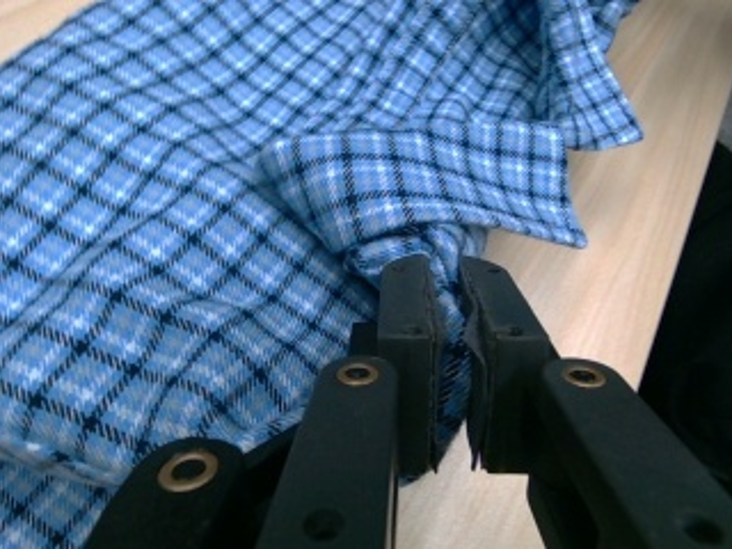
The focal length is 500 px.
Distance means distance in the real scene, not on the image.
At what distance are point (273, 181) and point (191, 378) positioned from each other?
6.0 centimetres

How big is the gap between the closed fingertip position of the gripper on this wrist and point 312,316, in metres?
0.038

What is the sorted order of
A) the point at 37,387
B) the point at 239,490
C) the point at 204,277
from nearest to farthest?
the point at 239,490 → the point at 37,387 → the point at 204,277

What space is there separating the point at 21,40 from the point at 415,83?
13.9cm

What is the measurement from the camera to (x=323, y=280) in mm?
139

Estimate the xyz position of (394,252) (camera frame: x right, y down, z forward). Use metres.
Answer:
(0.008, -0.006, 0.130)

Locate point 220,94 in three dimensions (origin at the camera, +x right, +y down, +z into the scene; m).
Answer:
(-0.050, -0.062, 0.173)

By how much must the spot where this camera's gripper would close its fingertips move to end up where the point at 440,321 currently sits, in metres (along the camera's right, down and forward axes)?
(-0.004, 0.002, -0.025)

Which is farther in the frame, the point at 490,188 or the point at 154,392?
the point at 490,188

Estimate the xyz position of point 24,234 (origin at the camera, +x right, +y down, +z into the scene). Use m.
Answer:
(-0.084, -0.010, 0.126)

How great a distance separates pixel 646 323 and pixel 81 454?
6.38 inches

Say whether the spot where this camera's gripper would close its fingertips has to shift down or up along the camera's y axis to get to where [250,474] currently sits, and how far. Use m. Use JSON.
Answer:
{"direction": "down", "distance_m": 0.019}

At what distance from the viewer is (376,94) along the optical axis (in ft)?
0.591

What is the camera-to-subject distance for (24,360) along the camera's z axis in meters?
0.103

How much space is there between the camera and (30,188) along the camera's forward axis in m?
0.131

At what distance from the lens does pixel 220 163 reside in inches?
5.86

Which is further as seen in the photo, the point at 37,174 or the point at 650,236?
the point at 650,236

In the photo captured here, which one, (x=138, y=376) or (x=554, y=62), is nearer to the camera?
(x=138, y=376)

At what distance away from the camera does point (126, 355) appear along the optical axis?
109mm

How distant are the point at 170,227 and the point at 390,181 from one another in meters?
0.058

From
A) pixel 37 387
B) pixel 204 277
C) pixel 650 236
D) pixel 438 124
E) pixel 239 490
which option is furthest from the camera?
pixel 650 236

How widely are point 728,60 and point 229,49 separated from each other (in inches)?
9.71

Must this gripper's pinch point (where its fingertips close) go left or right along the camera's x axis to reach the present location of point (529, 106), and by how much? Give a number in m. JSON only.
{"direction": "right", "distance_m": 0.045}

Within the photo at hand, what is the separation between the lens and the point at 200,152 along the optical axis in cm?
15.0

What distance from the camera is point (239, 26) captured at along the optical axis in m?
0.184

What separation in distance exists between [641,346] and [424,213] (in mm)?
88

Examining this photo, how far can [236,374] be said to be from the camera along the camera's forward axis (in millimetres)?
111
